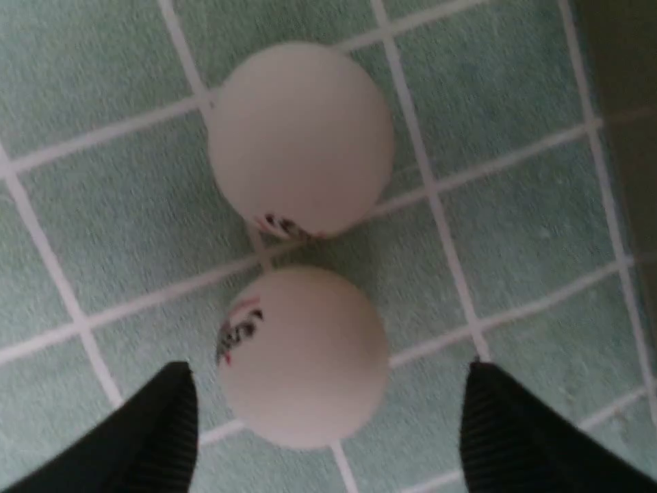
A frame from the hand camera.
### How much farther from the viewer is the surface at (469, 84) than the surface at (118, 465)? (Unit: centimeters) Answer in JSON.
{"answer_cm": 7.7}

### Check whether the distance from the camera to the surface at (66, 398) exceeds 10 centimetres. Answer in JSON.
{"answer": true}

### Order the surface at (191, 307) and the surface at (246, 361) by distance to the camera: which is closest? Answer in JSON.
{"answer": "surface at (246, 361)"}

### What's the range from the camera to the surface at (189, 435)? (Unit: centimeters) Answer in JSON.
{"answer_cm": 10.8}

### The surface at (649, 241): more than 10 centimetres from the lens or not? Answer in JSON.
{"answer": true}

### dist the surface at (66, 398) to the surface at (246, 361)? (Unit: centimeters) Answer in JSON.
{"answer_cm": 5.6}

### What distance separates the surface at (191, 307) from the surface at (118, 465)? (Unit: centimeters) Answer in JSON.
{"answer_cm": 7.5}

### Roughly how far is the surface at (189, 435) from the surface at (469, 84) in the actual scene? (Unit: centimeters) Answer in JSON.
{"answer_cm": 10.7}

